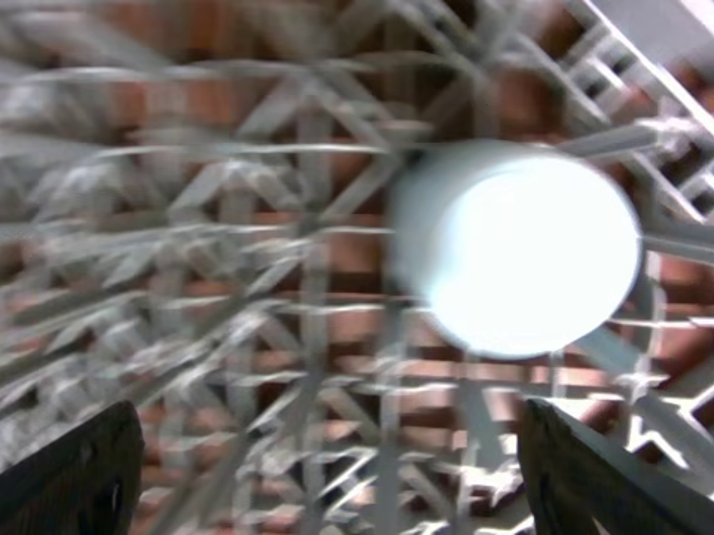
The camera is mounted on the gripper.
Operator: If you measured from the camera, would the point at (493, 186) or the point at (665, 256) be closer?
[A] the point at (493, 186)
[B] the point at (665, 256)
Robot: A
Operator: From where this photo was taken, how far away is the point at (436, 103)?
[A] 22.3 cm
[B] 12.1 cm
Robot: A
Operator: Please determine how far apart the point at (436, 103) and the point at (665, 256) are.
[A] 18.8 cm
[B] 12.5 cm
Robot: B
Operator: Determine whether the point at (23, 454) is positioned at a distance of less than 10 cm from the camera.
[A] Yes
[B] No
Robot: B
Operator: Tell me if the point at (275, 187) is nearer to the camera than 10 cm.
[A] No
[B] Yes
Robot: A
